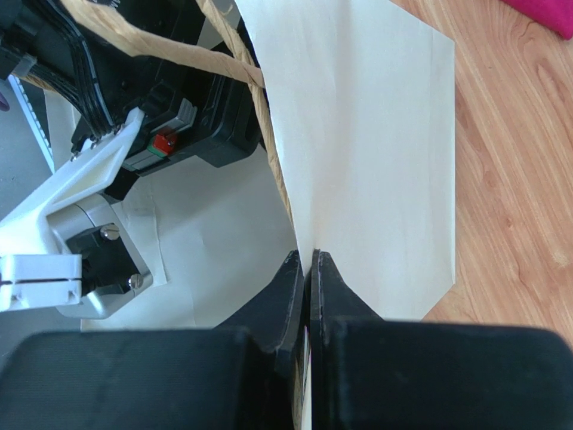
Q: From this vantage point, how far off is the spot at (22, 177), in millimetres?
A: Roughly 445 millimetres.
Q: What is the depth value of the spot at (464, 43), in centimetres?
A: Roughly 39.2 centimetres.
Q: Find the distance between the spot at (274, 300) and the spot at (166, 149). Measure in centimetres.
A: Roughly 8.3 centimetres.
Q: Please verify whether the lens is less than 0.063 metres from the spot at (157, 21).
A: No.
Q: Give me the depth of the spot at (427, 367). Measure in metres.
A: Roughly 0.031 metres.
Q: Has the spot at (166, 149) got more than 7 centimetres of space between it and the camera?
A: Yes.
